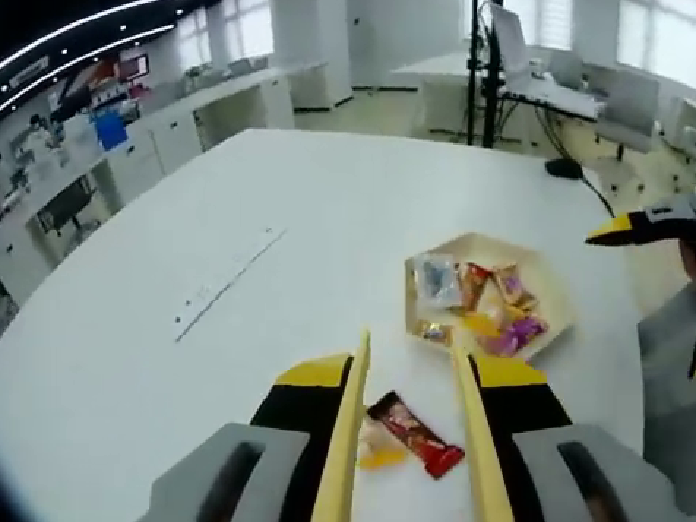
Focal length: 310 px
The range from the camera to the spot at pixel column 234, row 56 is 15.3 ft.
Of the two, the spot at pixel column 208, row 18 and the spot at pixel column 329, row 423, the one nearest the camera is the spot at pixel column 329, row 423.
Between the spot at pixel column 234, row 56 and the spot at pixel column 481, row 256, the distance is 20.3 ft.
